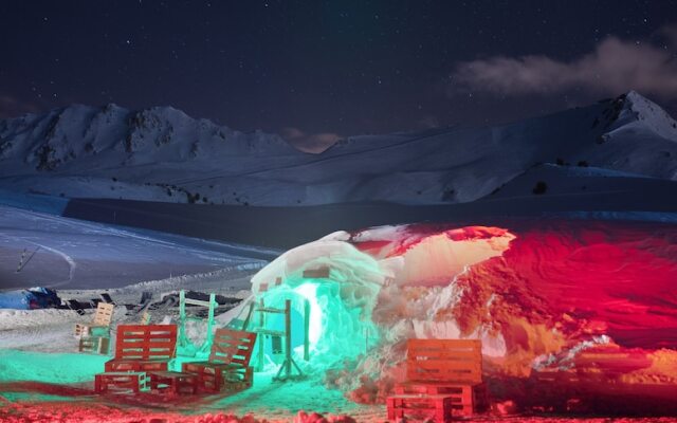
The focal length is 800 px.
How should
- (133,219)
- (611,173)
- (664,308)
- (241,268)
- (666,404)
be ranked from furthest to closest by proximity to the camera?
(133,219), (611,173), (241,268), (664,308), (666,404)

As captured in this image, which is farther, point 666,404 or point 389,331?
point 389,331

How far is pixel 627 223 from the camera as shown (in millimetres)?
14094

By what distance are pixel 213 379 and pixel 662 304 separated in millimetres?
6371

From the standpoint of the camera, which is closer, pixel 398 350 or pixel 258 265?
pixel 398 350

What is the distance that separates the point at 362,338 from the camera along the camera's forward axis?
499 inches

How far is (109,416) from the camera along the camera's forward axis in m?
8.77

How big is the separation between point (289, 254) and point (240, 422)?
653cm

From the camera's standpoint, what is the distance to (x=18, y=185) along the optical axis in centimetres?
7931

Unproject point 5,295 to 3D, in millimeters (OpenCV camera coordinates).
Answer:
(-9513, 2405, 22922)

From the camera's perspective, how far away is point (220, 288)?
28.3 metres

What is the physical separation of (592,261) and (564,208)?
24185 mm

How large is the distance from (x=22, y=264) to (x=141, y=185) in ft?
134

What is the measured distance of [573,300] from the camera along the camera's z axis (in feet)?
37.1

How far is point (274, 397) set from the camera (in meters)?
10.9

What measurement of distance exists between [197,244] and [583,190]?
19.7 m

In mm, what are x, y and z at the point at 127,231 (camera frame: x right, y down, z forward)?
(-11386, 1056, 43250)

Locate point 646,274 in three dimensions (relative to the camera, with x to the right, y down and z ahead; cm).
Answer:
(458, 94, 1191)

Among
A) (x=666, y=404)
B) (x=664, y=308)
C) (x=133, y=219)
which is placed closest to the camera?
(x=666, y=404)

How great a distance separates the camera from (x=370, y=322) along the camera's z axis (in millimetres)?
12500

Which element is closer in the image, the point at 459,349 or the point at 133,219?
the point at 459,349

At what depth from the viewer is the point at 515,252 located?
12.7m

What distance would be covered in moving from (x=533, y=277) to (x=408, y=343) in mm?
3162
